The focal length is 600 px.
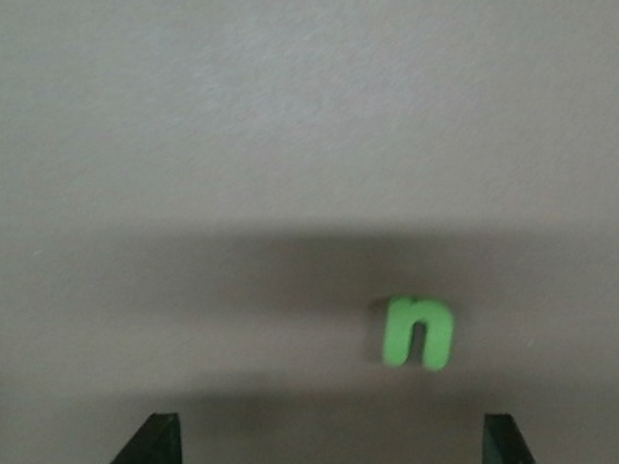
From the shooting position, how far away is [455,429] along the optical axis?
22.2cm

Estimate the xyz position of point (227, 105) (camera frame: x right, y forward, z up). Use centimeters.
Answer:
(-2.8, 21.0, 4.4)

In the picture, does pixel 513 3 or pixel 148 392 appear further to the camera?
pixel 148 392

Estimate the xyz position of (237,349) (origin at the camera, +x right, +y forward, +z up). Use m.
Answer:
(-0.025, 0.221, -0.042)

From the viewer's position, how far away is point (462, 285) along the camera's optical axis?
0.215 meters

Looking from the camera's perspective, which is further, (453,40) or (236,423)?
(236,423)

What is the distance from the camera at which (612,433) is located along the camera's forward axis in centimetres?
22.0

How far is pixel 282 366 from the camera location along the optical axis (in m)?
0.221

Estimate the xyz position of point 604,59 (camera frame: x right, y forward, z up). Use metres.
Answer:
(0.106, 0.203, 0.062)

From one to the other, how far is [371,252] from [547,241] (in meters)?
0.065

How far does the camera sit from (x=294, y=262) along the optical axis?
216mm

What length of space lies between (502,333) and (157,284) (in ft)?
0.414

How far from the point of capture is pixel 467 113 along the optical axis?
0.207m

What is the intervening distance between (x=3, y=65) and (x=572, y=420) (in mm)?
240

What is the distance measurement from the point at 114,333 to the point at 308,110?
0.345 feet

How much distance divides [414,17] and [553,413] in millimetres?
155

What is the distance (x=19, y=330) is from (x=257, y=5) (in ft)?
0.465

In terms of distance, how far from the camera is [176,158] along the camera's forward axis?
8.37 inches

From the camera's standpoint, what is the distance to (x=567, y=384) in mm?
218

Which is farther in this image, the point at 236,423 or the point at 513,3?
the point at 236,423

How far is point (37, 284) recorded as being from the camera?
0.722ft
